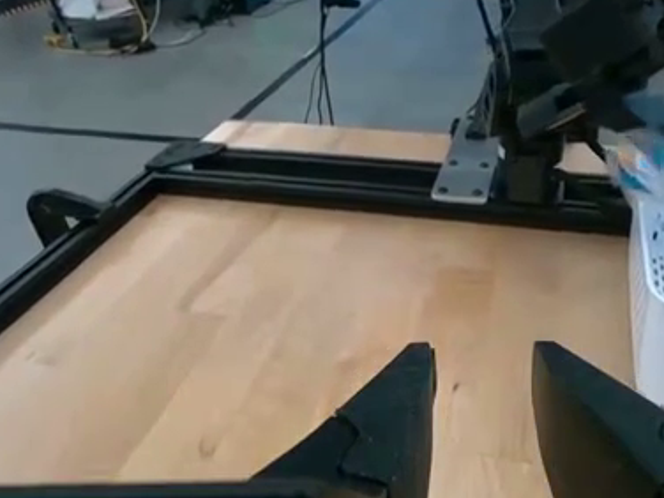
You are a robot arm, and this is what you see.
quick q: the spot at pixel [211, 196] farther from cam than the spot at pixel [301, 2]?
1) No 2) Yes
1
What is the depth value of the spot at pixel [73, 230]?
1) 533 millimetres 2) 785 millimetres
1
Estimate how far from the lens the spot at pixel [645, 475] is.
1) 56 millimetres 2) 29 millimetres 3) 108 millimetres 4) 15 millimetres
1
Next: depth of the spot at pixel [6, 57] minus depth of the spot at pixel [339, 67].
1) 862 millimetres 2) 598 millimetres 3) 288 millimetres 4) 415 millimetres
1
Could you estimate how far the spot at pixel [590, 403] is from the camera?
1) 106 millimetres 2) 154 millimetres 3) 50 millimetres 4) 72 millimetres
4
